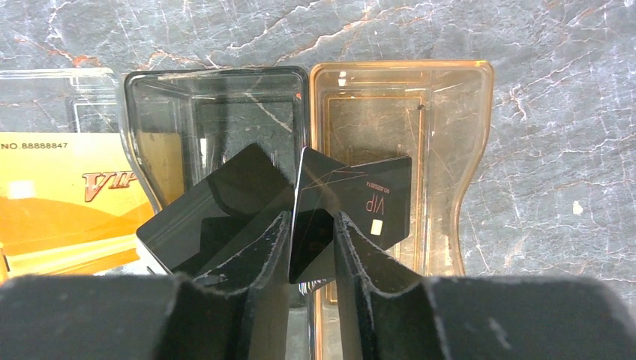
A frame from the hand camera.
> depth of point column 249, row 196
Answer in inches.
It's roughly 7.0 in from the lens.
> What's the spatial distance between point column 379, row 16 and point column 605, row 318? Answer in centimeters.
Best guess: 20.0 cm.
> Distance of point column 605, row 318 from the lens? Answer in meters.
The depth is 0.032 m.
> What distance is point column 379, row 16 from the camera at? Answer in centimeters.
19.6 cm or so.
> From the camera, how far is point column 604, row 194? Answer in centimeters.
Its depth is about 21.7 cm.
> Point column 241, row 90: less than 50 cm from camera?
Yes.
